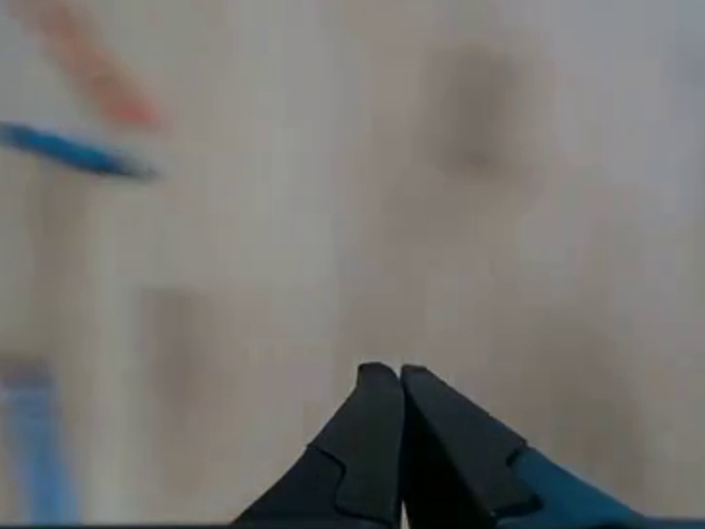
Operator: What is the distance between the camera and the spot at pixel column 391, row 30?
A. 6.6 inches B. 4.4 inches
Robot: A
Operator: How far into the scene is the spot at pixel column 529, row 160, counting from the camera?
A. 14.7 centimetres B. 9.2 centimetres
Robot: A
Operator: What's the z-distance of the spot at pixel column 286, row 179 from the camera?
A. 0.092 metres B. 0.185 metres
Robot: B
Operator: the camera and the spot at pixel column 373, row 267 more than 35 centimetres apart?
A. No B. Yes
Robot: A
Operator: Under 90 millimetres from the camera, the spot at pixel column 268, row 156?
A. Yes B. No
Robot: B
